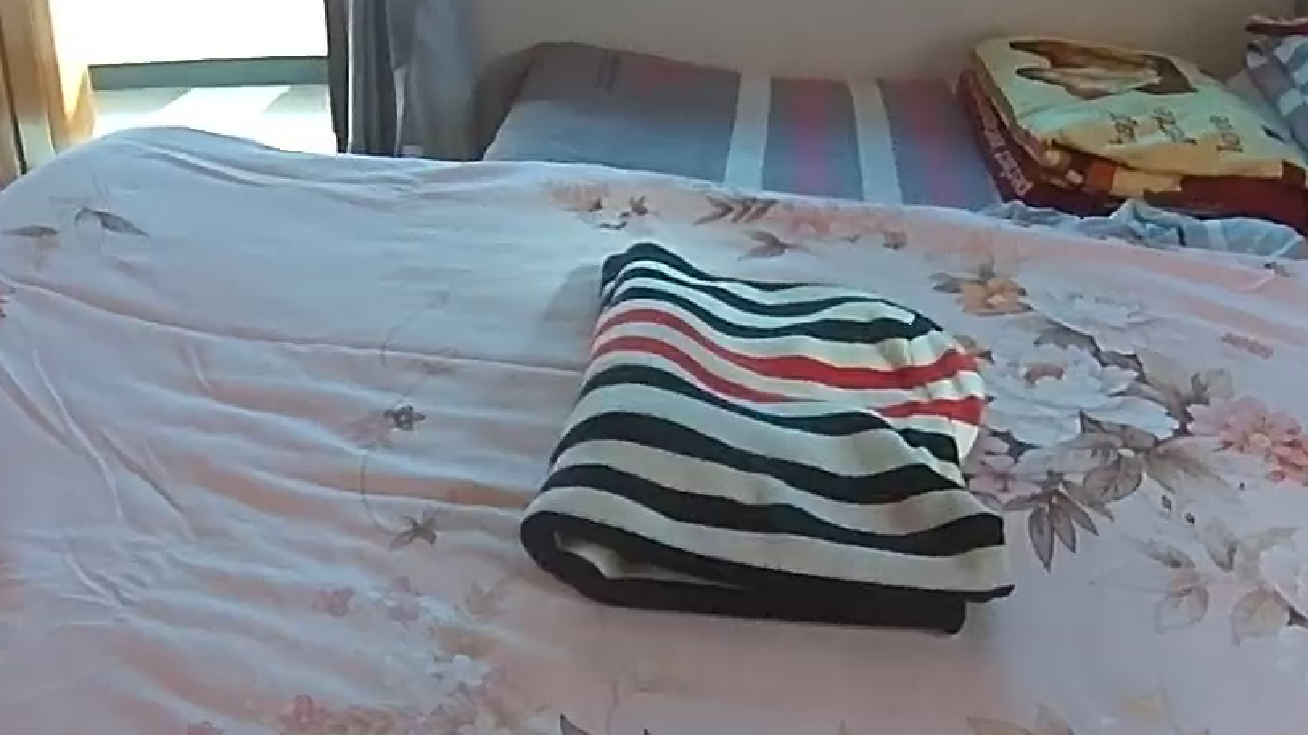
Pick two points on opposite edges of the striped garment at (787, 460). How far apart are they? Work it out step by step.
Actual size ≈ 19.8 cm
Edges: (573, 410), (985, 507)
Size in the image = √((985 - 573)² + (507 - 410)²) = 423 px
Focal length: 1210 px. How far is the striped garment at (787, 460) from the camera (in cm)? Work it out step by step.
Distance = focal length · actual size / size in the image = 1210 · 19.8 / 423 = 56.6 cm
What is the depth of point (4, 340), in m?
0.701
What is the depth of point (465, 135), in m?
2.241
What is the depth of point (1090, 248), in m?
0.843
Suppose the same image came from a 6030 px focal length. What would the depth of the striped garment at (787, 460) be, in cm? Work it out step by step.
Distance = focal length · actual size / size in the image = 6030 · 19.8 / 423 = 282.3 cm
